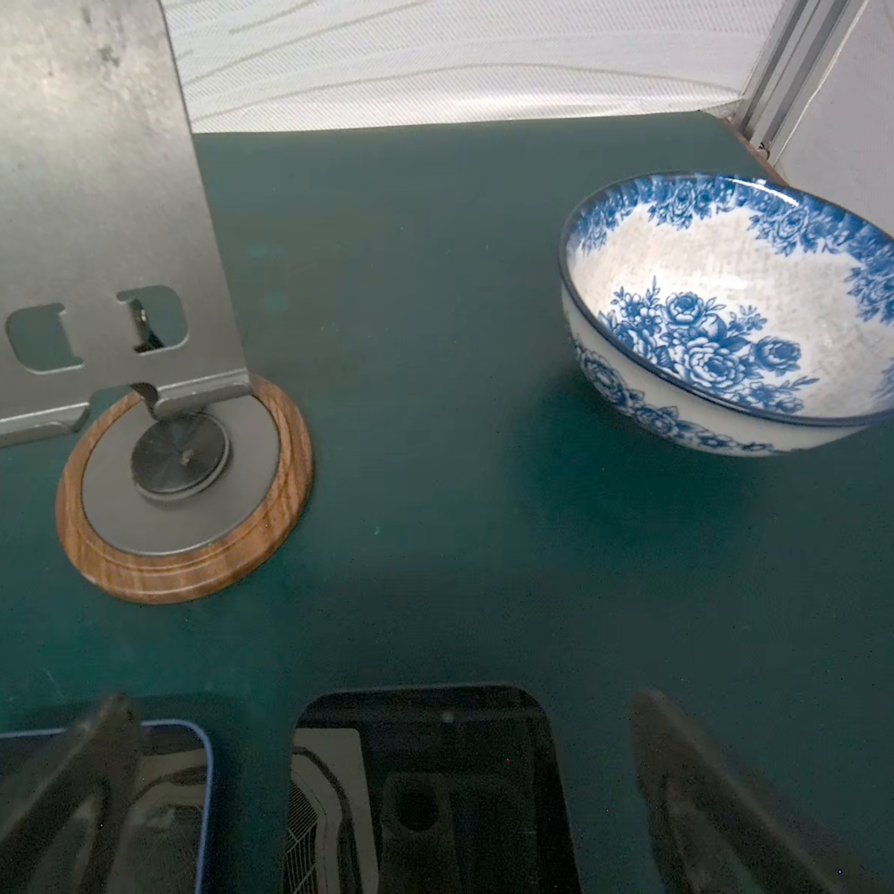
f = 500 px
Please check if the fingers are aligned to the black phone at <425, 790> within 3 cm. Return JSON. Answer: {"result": false}
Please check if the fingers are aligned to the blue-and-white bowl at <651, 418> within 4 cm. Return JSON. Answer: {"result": false}
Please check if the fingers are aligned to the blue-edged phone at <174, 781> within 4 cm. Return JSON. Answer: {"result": false}
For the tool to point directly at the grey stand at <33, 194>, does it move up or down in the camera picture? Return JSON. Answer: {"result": "up"}
